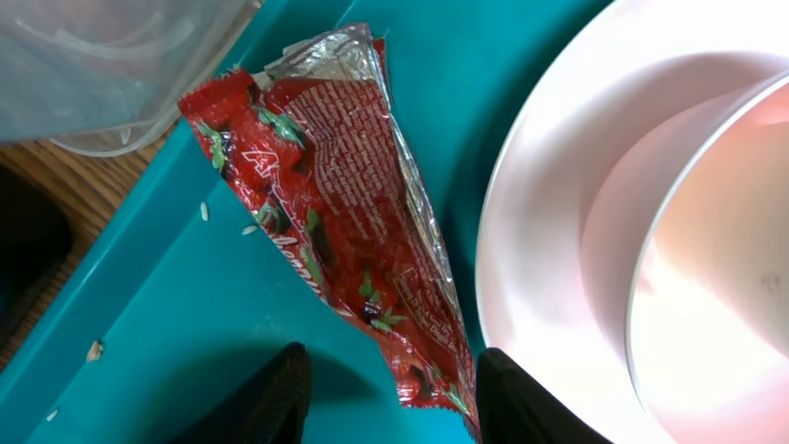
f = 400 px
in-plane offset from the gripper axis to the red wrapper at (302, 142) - Left 2.3 cm; up 4.5 cm.
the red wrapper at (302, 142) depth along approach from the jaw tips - 3.1 cm.
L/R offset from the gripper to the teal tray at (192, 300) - Left 7.2 cm.
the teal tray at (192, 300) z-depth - 14.4 cm.
